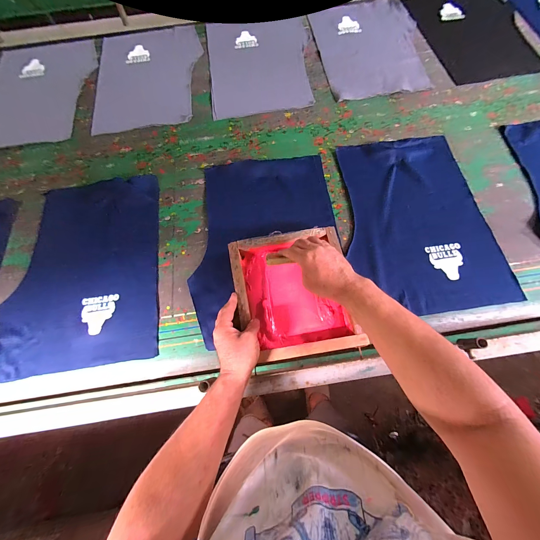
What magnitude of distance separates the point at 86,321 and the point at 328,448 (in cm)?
55.1

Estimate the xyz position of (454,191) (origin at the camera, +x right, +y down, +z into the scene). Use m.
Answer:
(0.476, -0.203, 0.630)

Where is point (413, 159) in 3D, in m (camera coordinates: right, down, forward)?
(0.382, -0.293, 0.650)

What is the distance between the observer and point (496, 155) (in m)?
0.667

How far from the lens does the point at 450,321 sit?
1.731ft

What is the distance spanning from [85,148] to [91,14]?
99.7cm

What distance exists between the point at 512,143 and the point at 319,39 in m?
0.689

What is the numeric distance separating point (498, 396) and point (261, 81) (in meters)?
0.952

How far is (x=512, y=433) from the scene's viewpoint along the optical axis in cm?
25.6

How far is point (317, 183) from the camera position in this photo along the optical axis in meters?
0.649

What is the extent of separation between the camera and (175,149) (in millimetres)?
704

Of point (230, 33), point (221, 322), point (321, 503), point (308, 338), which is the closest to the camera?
point (321, 503)

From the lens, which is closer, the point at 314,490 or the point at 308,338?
the point at 314,490

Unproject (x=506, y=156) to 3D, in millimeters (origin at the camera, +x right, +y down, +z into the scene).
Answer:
(642, -308, 662)

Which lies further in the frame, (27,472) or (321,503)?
(27,472)

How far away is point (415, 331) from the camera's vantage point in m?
0.344

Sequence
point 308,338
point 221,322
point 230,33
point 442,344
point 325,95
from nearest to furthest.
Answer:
point 442,344 < point 221,322 < point 308,338 < point 325,95 < point 230,33

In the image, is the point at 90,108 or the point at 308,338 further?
the point at 90,108

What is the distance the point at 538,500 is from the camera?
0.210 metres

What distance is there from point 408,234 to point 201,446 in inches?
23.62

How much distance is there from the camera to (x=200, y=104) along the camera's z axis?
2.492 ft

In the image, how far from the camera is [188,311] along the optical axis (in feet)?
1.807

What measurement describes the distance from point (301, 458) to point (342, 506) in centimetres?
6.8
